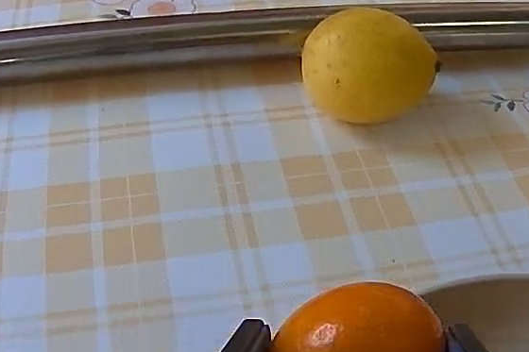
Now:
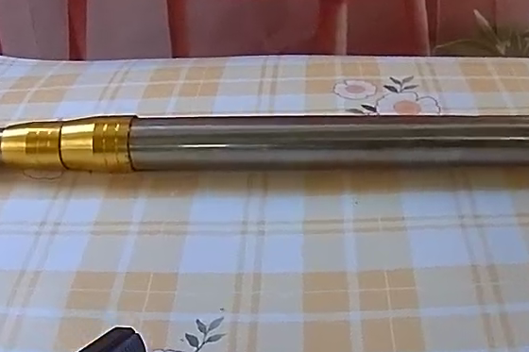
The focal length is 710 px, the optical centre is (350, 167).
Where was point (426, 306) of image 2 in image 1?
[167, 211]
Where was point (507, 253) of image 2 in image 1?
[253, 150]
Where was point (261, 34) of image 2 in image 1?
out of view
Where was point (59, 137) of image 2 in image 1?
out of view
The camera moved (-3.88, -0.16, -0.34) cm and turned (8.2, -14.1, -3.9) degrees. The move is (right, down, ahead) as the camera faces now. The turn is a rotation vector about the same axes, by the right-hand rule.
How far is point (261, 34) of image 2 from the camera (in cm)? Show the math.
In image 1: out of view, so can't triangulate
Depth by eye ~ 79.1 cm
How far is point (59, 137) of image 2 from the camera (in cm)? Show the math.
In image 1: out of view, so can't triangulate
Depth by eye ~ 35.7 cm
